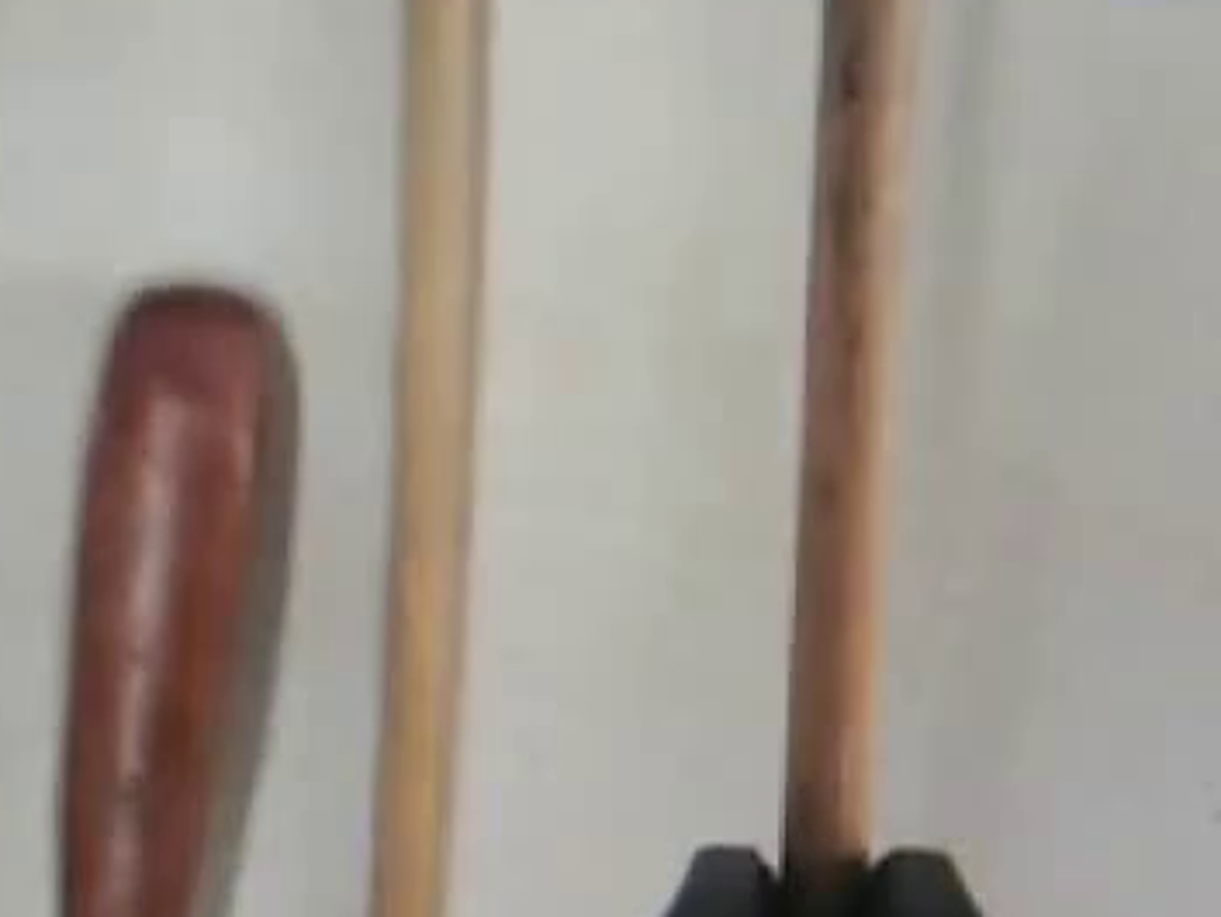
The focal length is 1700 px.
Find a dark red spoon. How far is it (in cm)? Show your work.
Pixel: (157, 756)
Opposite edges: (59, 860), (232, 873)
Size in the image = sqrt((232 - 59)^2 + (873 - 860)^2) = 173 px
True size: about 1.7 cm
Distance from the camera = focal length * true size / size in the image = 1700 * 1.7 / 173 = 16.7 cm
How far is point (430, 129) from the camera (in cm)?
15.2
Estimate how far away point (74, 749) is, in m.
0.155
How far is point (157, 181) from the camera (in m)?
0.154
